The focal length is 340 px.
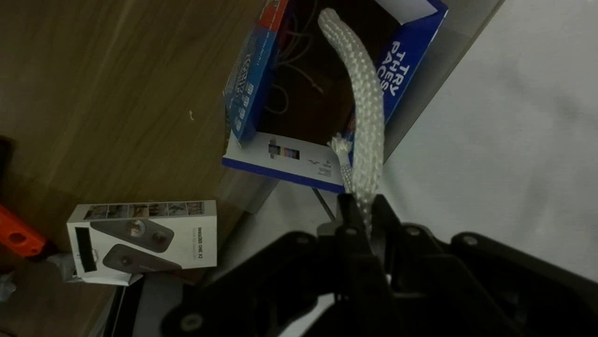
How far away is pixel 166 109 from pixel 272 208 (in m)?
0.253

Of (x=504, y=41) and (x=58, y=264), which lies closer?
(x=504, y=41)

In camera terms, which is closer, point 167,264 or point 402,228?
point 402,228

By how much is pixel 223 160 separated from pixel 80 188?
34.6cm

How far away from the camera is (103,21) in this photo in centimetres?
48.8

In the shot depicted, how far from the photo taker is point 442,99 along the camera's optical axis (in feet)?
1.302

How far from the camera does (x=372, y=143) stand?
16.4cm

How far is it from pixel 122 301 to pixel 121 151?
0.248 meters

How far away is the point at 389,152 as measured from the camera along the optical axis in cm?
43.2

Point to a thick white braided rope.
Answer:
(369, 112)

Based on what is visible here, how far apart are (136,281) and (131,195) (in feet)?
0.512

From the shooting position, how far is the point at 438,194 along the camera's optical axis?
1.134 ft

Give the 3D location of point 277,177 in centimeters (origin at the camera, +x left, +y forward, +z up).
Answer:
(2.7, 41.1, -0.9)

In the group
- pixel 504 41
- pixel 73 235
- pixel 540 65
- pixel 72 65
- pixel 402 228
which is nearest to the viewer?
pixel 402 228

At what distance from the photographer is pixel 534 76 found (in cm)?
31.0

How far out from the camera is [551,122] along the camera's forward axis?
27.9 centimetres

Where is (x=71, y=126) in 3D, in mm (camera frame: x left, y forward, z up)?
(357, 536, 69)

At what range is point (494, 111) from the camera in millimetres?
330
